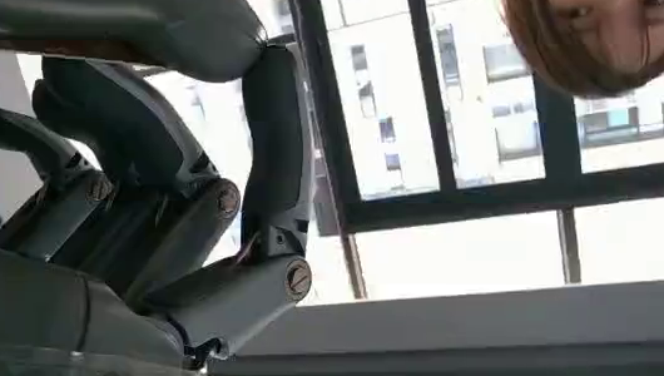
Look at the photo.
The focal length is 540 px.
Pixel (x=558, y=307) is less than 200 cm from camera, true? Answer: no
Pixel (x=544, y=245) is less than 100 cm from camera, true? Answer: no
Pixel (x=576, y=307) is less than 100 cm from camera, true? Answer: no
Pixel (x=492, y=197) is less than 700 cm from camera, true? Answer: yes
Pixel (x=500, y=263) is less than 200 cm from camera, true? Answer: no
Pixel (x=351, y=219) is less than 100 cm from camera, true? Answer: no
